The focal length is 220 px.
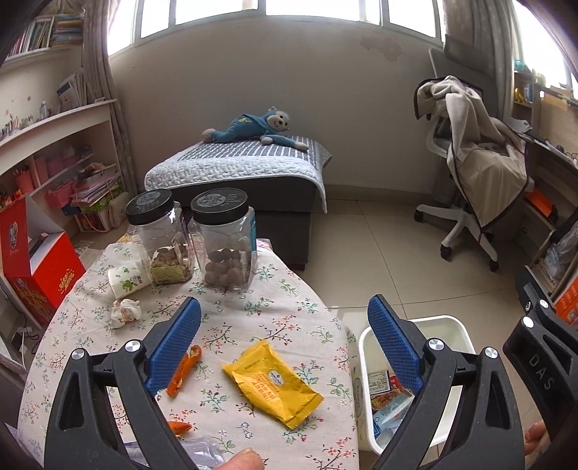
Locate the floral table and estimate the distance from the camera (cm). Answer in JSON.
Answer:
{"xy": [289, 300], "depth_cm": 38.5}

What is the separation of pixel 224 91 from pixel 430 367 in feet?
4.09

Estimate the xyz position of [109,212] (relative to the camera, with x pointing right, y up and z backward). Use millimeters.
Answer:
(-1022, 159, -997)

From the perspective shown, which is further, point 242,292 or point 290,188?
point 290,188

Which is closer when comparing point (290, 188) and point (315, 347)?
point (315, 347)

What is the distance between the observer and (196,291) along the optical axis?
1.241 feet

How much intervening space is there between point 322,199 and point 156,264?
0.45 m

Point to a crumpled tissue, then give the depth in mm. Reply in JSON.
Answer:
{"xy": [125, 312], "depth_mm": 300}

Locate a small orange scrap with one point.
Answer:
[180,427]

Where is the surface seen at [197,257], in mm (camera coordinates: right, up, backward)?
(-148, -30, -359)

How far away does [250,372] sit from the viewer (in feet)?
0.85

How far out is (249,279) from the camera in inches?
15.74

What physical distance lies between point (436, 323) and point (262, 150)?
671mm

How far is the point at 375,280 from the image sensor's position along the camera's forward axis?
76.3 cm

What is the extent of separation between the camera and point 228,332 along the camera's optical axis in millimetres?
321

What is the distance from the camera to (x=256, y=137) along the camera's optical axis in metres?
0.84

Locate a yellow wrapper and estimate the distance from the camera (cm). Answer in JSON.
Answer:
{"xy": [273, 383], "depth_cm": 24.7}

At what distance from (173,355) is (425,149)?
4.736ft

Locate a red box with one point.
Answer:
(40, 268)

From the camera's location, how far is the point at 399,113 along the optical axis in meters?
0.95

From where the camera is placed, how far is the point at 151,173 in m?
0.64

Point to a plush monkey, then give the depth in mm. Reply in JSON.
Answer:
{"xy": [249, 127], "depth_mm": 809}

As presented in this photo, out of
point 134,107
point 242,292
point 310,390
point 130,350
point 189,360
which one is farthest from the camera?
point 134,107
